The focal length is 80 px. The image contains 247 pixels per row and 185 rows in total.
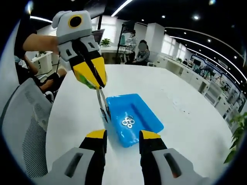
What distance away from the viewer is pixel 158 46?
11.835 feet

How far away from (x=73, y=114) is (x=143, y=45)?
2.221 metres

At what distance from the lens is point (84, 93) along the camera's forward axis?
34.0 cm

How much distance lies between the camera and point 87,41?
0.127 m

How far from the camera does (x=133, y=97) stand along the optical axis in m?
0.307

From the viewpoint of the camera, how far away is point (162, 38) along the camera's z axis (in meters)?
3.340

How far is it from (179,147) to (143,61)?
85.51 inches

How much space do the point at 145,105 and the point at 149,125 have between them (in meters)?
0.071

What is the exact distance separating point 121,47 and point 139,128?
2.193 meters

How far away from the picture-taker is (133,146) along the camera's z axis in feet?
0.626

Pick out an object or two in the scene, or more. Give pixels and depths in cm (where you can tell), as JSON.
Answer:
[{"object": "mesh chair", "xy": [23, 127]}, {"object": "container", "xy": [143, 112], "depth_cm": 27.5}, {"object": "tweezers", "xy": [103, 109]}]

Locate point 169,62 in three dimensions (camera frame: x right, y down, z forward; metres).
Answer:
(1.742, -1.217, 2.602)

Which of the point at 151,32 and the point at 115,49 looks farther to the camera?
the point at 151,32

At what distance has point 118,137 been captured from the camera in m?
0.205

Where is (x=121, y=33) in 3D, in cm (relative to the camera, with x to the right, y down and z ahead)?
(-7.4, -144.4, 153.1)

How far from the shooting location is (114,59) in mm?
2632

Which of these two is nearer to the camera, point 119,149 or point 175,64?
point 119,149

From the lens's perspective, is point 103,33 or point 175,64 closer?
point 103,33
